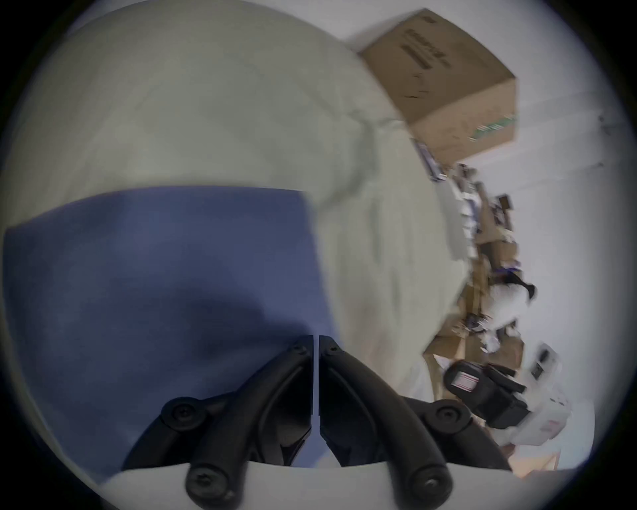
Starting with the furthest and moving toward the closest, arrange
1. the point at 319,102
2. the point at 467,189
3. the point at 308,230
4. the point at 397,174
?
the point at 467,189
the point at 397,174
the point at 319,102
the point at 308,230

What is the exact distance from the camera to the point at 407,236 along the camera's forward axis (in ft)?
0.949

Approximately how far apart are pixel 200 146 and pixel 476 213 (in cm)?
121.1

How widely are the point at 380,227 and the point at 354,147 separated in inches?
4.68

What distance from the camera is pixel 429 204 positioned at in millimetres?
422

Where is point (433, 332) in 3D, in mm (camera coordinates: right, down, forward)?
(232, 155, 318)

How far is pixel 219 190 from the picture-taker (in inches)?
4.40

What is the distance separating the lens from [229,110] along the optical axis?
12.9 cm

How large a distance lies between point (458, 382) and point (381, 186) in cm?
26.5

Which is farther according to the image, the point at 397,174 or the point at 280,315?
the point at 397,174

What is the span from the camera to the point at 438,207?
1.610ft

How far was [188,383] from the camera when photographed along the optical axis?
0.259ft

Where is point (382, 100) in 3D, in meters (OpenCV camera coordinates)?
(0.195, -0.479, 0.428)

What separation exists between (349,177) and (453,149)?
848mm

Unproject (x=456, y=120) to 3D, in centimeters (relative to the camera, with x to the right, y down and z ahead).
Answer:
(50.1, -49.6, 44.5)

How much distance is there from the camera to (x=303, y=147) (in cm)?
17.7

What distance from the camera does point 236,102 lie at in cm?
13.5

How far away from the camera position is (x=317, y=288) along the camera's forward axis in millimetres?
146

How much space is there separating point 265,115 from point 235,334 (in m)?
0.199

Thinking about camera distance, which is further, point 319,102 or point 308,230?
point 319,102

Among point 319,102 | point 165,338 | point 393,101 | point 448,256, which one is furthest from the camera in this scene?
point 393,101

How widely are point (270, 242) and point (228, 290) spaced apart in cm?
4.4

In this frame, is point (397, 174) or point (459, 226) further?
point (459, 226)
